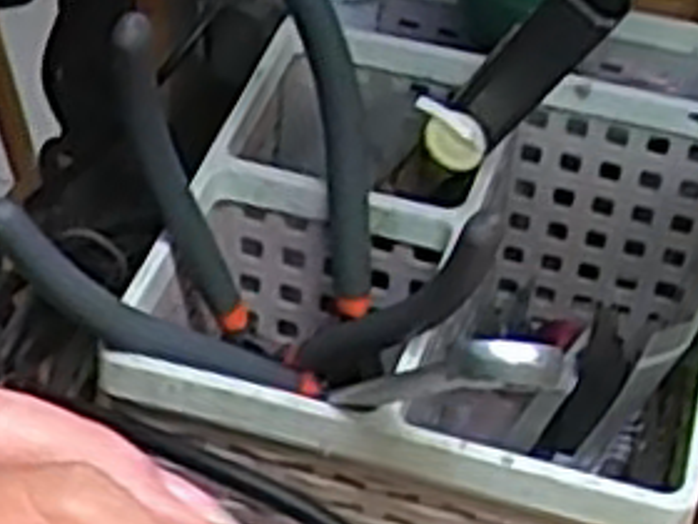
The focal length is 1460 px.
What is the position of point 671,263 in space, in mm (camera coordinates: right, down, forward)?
(98, 0, 440)

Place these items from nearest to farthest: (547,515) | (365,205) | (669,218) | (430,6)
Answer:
1. (547,515)
2. (365,205)
3. (669,218)
4. (430,6)

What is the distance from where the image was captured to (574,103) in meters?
0.421

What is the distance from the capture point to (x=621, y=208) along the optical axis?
0.436 metres

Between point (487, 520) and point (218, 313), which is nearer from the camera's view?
point (487, 520)

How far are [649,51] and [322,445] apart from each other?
182 mm

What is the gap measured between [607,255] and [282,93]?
0.111 metres

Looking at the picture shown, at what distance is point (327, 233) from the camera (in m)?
0.400

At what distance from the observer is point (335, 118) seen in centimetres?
37.0

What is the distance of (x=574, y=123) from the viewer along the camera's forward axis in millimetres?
425

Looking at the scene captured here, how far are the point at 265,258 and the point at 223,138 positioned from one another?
3.7cm

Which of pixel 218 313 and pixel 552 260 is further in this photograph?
pixel 552 260

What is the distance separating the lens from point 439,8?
476 millimetres

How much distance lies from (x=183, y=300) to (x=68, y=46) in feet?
0.657

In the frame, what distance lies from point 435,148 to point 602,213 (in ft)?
0.298

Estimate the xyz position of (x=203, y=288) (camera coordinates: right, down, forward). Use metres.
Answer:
(-0.039, 0.007, 0.390)

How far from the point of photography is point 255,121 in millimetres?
425

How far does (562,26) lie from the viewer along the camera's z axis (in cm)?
32.7

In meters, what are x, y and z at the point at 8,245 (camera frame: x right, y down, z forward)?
(-0.076, -0.004, 0.329)

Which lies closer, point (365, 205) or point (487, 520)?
point (487, 520)

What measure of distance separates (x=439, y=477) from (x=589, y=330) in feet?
0.401

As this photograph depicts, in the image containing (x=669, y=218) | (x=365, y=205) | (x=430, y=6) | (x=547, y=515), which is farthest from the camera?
(x=430, y=6)

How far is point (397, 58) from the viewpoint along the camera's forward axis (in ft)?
1.418
